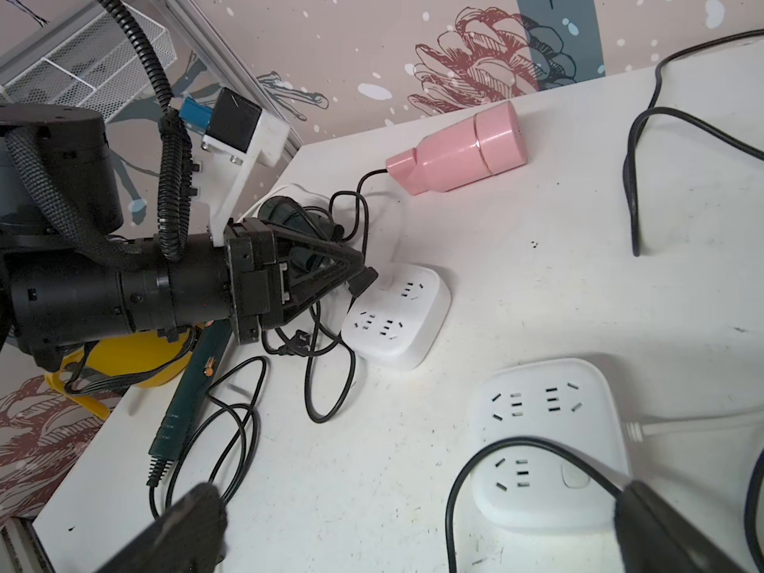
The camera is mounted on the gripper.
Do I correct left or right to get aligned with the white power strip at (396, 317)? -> left
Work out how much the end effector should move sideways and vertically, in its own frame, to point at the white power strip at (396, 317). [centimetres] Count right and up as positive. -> [-2.4, -11.7]
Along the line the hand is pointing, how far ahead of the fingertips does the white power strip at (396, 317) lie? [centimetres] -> 26.3
